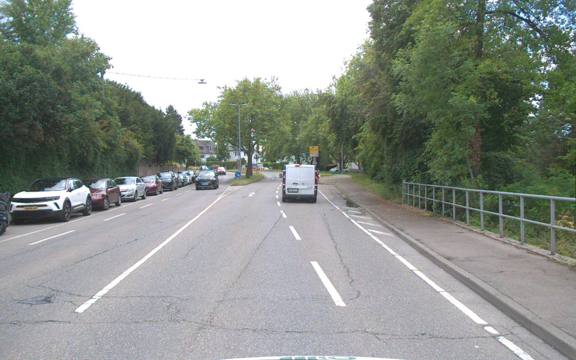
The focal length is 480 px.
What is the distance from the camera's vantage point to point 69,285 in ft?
22.4

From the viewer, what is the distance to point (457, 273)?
7745 mm

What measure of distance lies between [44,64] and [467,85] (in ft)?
56.5

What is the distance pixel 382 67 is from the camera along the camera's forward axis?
69.0 feet

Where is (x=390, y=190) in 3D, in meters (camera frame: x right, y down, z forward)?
(5.45, 0.72, 26.93)

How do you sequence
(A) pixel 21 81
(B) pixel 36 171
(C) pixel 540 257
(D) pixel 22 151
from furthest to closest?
1. (B) pixel 36 171
2. (D) pixel 22 151
3. (A) pixel 21 81
4. (C) pixel 540 257

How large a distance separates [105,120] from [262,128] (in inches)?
1217

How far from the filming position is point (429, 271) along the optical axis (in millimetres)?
8032

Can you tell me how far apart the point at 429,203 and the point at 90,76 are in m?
20.2

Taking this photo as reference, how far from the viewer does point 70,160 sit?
88.9 feet

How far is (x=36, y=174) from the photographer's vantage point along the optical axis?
2269 cm

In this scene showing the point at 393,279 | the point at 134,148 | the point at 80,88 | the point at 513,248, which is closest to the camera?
the point at 393,279

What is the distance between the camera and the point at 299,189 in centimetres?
2459

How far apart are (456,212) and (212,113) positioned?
49214mm

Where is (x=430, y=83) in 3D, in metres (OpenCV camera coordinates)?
(3.98, -2.57, 14.00)

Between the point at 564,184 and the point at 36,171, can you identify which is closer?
the point at 564,184

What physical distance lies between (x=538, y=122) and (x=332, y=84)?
61.1ft

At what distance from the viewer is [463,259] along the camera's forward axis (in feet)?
27.7

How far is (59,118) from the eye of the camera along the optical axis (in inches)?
828

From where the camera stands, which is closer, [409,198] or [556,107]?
[556,107]

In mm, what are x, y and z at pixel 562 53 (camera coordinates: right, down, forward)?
(8565, -3739, 15377)

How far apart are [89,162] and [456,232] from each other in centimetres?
2320

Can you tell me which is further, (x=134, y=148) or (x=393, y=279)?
(x=134, y=148)
